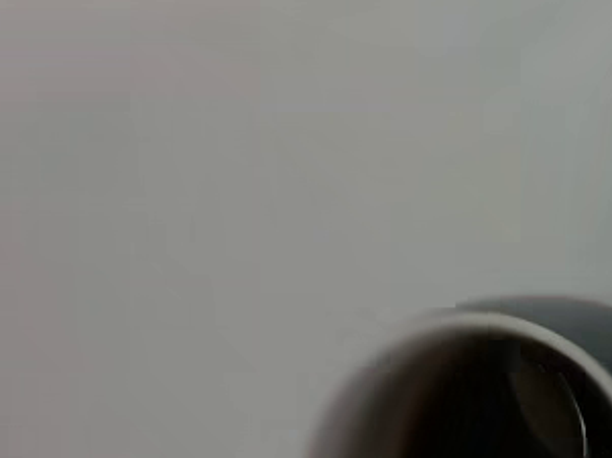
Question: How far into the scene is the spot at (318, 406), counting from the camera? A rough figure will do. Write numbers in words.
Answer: thirty-six centimetres

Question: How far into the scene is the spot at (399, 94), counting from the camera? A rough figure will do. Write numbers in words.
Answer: thirty-six centimetres

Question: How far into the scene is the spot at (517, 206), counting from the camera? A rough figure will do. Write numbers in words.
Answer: thirty-three centimetres

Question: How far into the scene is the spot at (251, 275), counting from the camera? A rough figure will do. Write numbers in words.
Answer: thirty-seven centimetres

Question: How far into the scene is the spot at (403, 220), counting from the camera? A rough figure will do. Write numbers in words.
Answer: thirty-five centimetres

